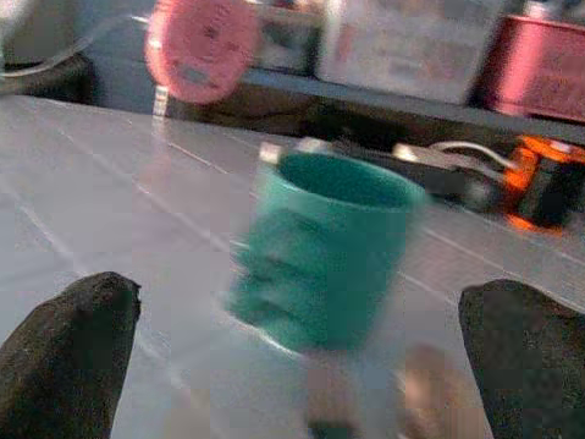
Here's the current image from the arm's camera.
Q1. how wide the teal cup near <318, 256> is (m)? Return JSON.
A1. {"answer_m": 0.071}

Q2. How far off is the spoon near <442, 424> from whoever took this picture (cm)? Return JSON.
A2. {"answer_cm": 21.6}

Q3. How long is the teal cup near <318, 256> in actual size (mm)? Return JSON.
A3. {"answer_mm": 111}

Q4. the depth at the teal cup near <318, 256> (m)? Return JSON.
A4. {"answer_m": 0.224}

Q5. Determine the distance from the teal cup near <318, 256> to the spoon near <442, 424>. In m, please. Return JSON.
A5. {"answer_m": 0.092}

